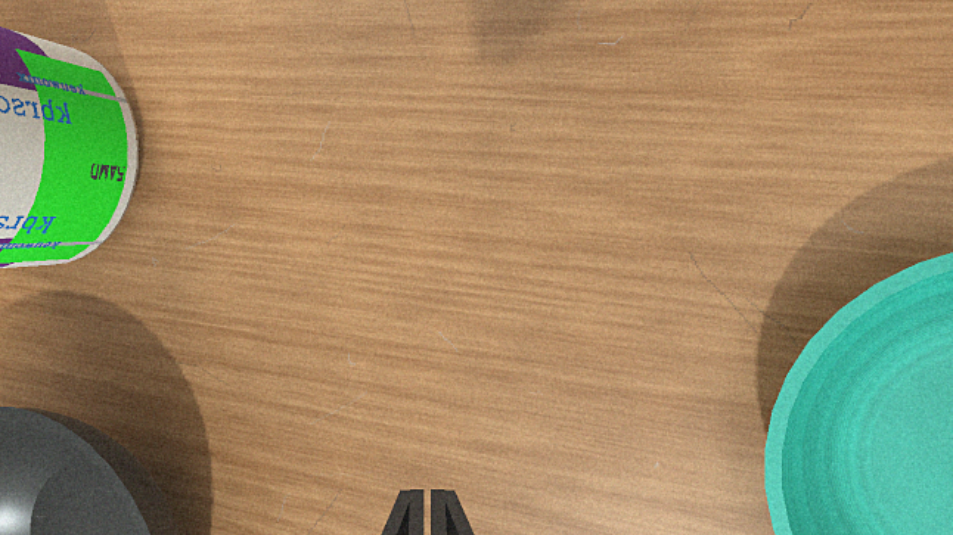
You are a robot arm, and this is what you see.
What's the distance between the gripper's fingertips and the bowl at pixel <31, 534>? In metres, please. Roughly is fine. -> 0.18 m
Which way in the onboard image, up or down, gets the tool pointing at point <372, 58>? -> up
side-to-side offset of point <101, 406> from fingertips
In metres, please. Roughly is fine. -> 0.10 m to the left
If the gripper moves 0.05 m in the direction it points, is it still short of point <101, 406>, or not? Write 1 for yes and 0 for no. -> 1
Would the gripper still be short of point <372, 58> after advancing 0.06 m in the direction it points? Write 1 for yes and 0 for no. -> 1
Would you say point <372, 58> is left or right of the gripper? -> left
